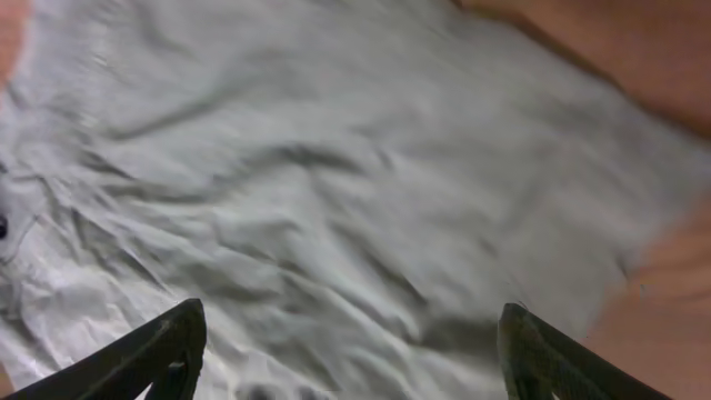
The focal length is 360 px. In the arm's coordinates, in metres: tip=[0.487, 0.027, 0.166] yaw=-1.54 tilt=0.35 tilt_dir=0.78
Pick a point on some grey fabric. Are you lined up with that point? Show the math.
Grey fabric: at (337, 166)
Where the gripper would land: (411, 207)
Error right in the image ≈ -0.056 m
Error up in the image ≈ 0.029 m
Image right, in the arm's axes = (cos(yaw), sin(yaw)) = (cos(-1.54), sin(-1.54)) = (0.031, -1.000)
Image up, in the arm's axes = (-sin(yaw), cos(yaw)) = (1.000, 0.031)
Move = error right × image right + error up × image up = -0.056 × (0.031, -1.000) + 0.029 × (1.000, 0.031) = (0.027, 0.057) m
Target = tip + move = (0.487, 0.027) + (0.027, 0.057) = (0.514, 0.084) m
Length of the move = √(0.027² + 0.057²) = 0.063 m
Lined up (within 0.02 m)? 0.063 ≥ 0.02, so no
